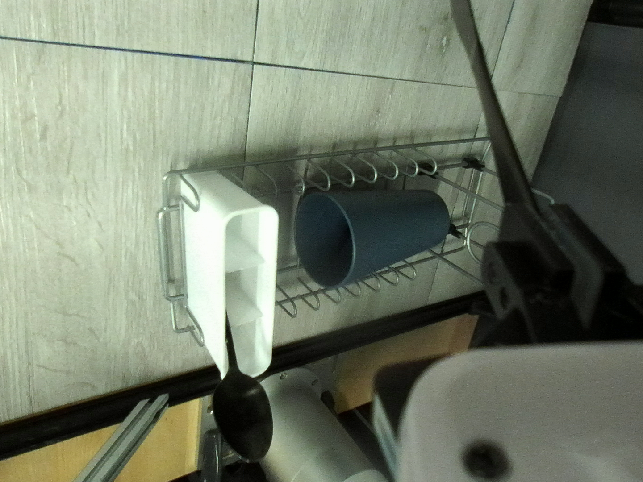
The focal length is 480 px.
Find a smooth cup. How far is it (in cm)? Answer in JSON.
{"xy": [400, 227], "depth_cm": 45.5}
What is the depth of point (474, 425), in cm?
7.3
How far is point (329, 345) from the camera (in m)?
0.594
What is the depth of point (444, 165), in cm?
58.0
